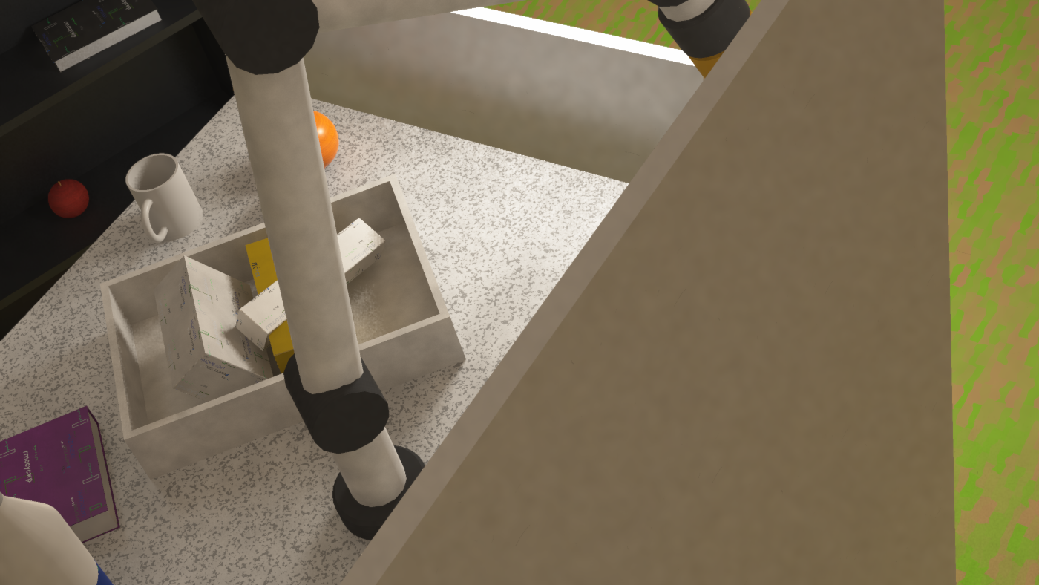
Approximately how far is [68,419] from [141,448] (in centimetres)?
13.3

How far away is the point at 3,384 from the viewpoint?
1.91 m

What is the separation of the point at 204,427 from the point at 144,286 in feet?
0.83

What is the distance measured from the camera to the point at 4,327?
2913 mm

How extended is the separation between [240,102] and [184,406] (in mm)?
642

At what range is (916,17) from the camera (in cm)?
140.6

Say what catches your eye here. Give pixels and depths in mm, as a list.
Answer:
- mug (164,198): 1971 mm

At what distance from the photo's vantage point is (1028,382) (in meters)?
2.47

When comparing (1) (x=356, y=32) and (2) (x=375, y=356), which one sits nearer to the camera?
(2) (x=375, y=356)

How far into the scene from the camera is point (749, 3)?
3.26m

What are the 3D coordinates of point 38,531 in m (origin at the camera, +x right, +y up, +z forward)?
(-0.433, -0.215, 1.402)

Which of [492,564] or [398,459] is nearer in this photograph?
[492,564]

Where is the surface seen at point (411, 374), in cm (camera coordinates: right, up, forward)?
(-12.2, -9.3, 176.4)

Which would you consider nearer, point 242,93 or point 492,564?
point 492,564

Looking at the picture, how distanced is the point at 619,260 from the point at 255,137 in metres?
0.39

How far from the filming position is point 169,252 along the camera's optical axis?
6.586ft

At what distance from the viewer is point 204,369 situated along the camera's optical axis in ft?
5.64

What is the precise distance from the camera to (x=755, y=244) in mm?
1230
